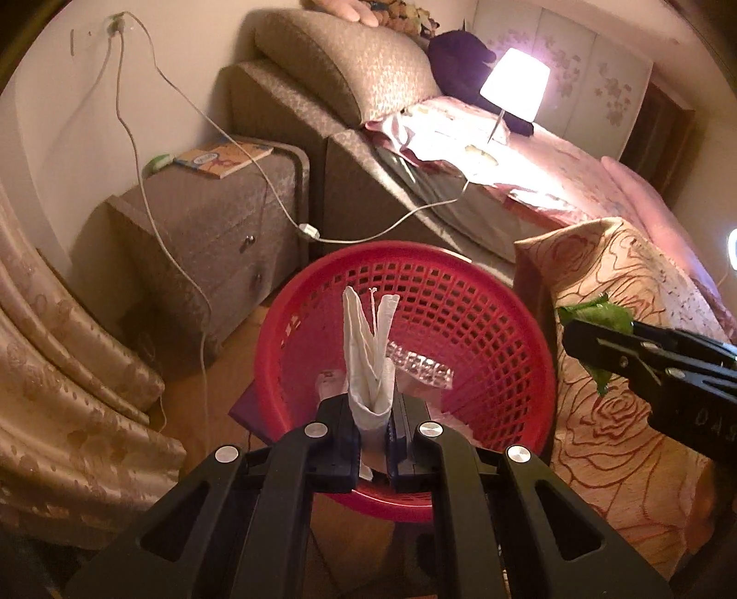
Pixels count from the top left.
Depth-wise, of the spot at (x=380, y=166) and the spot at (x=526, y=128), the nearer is the spot at (x=380, y=166).
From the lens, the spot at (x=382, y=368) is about 3.6 in away.
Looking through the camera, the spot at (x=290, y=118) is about 24.6 in away.
